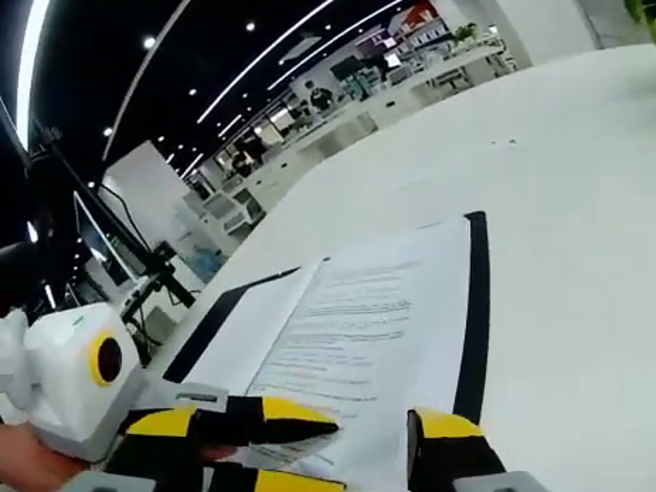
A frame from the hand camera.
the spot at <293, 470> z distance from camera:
0.146 metres.
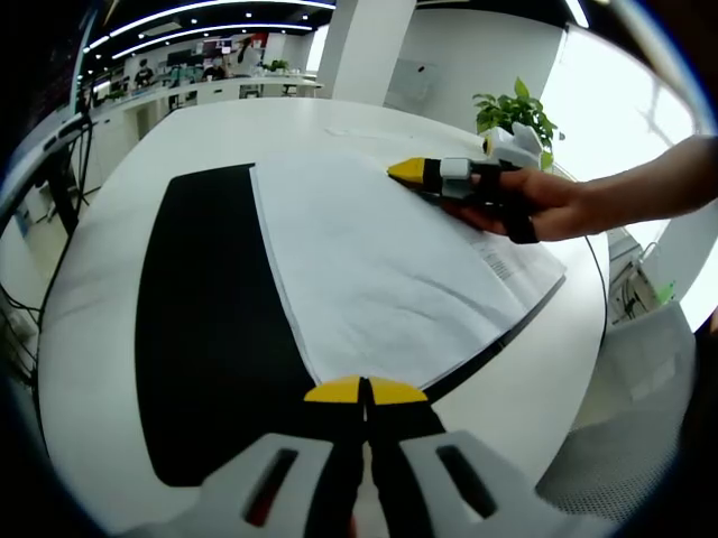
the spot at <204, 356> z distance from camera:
0.108 metres.
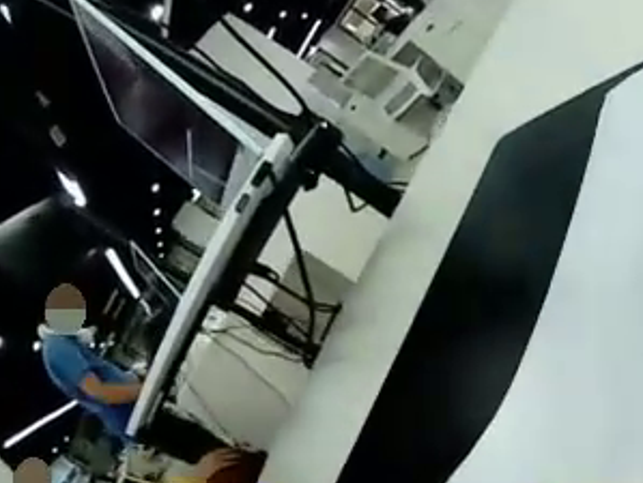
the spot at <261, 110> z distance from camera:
0.490 metres.
